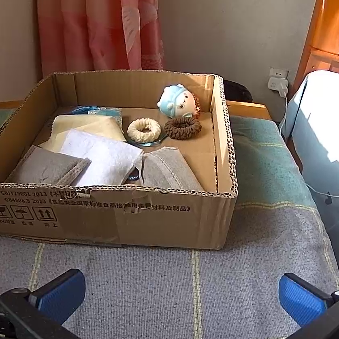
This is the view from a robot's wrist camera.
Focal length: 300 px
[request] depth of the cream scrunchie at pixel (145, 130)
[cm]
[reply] 39.2 cm
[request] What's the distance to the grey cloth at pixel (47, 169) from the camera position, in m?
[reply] 0.295 m
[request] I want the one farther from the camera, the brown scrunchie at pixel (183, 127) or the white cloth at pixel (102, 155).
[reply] the brown scrunchie
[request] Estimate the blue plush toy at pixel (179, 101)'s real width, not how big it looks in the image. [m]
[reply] 0.052 m
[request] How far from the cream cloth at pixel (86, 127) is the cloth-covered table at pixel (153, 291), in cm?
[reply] 20.8 cm
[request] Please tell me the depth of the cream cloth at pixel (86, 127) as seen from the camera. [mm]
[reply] 340 mm
